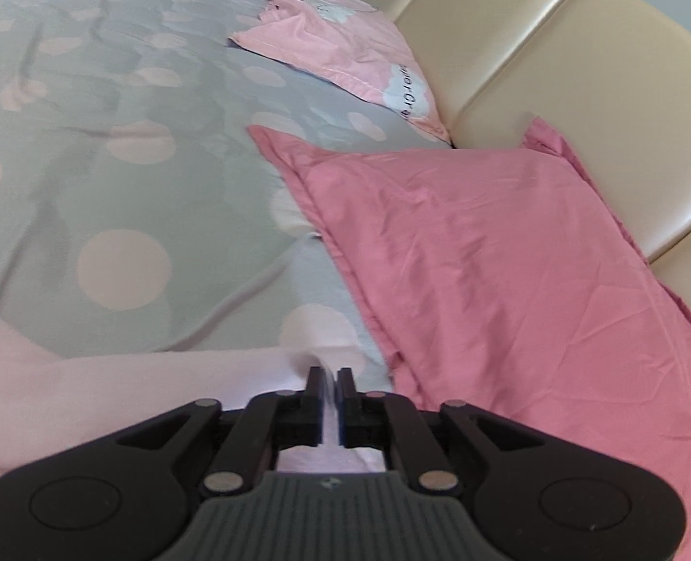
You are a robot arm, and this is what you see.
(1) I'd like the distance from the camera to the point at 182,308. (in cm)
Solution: 23.7
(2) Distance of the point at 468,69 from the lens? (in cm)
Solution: 66.6
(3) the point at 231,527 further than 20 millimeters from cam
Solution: Yes
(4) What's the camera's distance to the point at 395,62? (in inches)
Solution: 26.5
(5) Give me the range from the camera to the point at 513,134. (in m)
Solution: 0.577
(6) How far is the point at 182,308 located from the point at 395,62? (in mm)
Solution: 688
